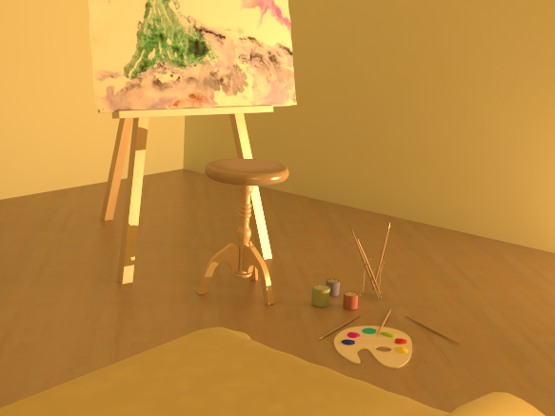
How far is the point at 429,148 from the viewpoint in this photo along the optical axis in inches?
191

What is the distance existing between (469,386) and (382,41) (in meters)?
2.60

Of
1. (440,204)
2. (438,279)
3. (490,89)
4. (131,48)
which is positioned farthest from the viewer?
(440,204)

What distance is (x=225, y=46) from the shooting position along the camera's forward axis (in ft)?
12.7

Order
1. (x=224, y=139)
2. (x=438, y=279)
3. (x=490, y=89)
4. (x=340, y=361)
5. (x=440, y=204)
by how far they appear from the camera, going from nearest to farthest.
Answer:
(x=340, y=361), (x=438, y=279), (x=490, y=89), (x=440, y=204), (x=224, y=139)

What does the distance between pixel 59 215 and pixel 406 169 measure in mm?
1999

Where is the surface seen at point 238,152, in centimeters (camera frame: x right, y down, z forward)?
(-19, -27, 404)

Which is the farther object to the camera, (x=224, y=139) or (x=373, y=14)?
(x=224, y=139)

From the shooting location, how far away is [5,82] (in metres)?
4.84

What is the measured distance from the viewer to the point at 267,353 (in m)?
1.98

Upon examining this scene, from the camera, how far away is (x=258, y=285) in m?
3.75

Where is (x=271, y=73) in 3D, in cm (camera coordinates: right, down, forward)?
(-3, -64, 402)

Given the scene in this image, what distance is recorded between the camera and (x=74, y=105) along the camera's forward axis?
5.26 m

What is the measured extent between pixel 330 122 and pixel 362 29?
0.62m

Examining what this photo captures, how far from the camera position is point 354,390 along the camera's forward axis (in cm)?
182

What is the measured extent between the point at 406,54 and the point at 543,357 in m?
2.24

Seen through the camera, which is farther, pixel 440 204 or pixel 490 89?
pixel 440 204

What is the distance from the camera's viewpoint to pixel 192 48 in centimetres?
377

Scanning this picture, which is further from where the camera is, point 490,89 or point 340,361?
point 490,89

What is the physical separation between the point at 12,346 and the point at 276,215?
220 centimetres

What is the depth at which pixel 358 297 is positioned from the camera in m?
3.65

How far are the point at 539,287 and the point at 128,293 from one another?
187 cm

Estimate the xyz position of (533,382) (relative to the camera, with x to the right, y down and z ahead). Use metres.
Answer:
(0.88, 0.59, 2.92)
